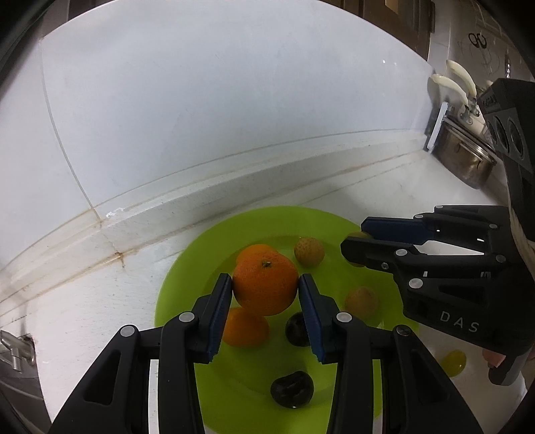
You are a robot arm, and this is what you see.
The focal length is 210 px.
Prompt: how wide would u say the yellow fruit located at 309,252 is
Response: Around 2.7 cm.

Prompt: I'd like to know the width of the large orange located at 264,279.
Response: Around 3.7 cm.

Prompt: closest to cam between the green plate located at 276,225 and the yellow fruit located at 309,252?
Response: The yellow fruit.

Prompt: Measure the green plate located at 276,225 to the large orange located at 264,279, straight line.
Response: Around 10.1 cm.

